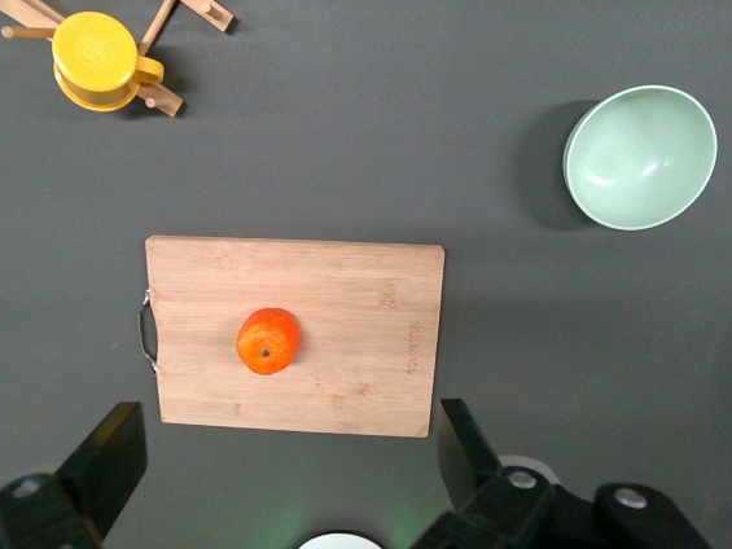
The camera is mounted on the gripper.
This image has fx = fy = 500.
Check whether the cutting board measures more than 22 inches from side to side. Return a boolean. Answer: false
Camera distance of the cutting board? No need to be exact. Answer: 22 inches
Before I do anything, I need to know how wide the orange is. No need to be exact. Answer: 3 inches
How far is the cutting board at (363, 299) located from the orange at (267, 342)? No need to be exact. Answer: 5 inches
Estimate how far from the lens the orange is. No need to be exact. Answer: 21 inches
